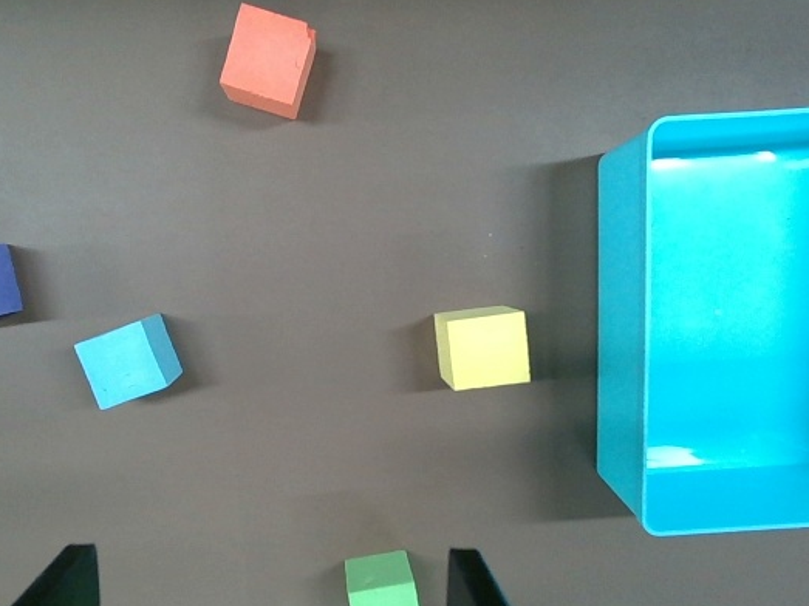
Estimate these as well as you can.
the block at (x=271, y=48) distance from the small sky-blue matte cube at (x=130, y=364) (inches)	10.7
